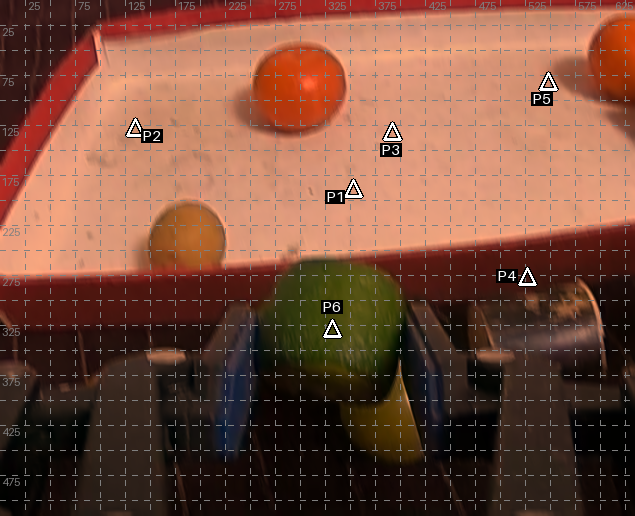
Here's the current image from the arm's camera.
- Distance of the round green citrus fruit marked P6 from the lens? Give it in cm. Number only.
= 14.0
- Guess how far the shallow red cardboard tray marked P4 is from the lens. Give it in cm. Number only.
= 22.4
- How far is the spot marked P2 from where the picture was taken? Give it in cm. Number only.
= 33.7
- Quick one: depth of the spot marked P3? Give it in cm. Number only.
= 31.5
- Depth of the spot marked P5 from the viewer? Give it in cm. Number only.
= 33.3
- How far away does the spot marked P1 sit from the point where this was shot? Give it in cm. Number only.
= 28.9
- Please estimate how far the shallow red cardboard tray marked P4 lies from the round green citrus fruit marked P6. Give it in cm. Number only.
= 10.6
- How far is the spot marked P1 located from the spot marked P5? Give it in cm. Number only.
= 12.4
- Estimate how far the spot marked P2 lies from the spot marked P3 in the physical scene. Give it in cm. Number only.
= 12.5
